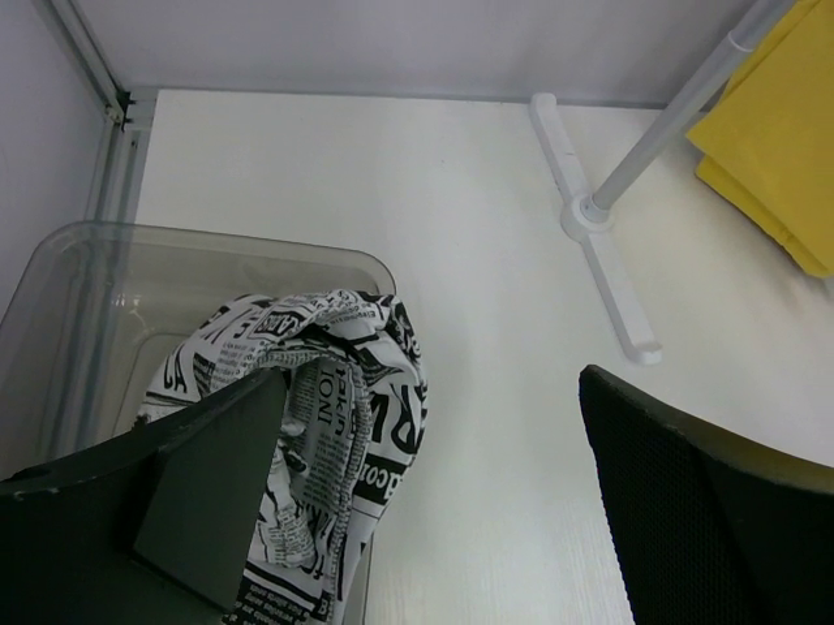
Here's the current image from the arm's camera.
Give me the depth of the black-and-white print trousers at x=339, y=391. Answer in cm. A rough figure will do. Answer: about 40 centimetres
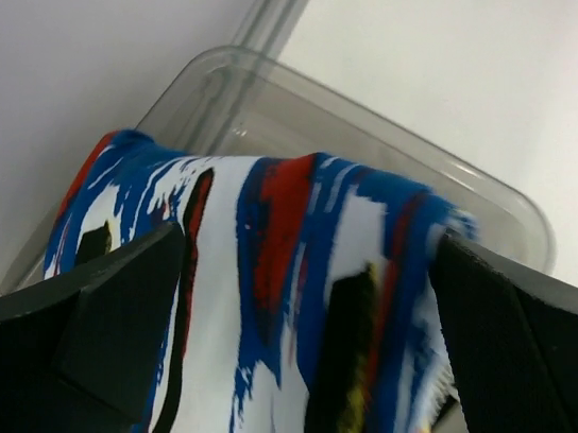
Give me the depth of the bin at x=376, y=136. Answer in cm. A rough figure will do. Answer: about 32 centimetres
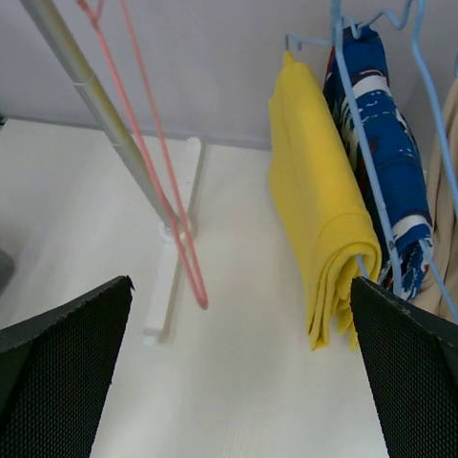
Give me the depth of the yellow trousers at x=319, y=211. Answer in cm. A rough figure will do. Answer: about 30 centimetres
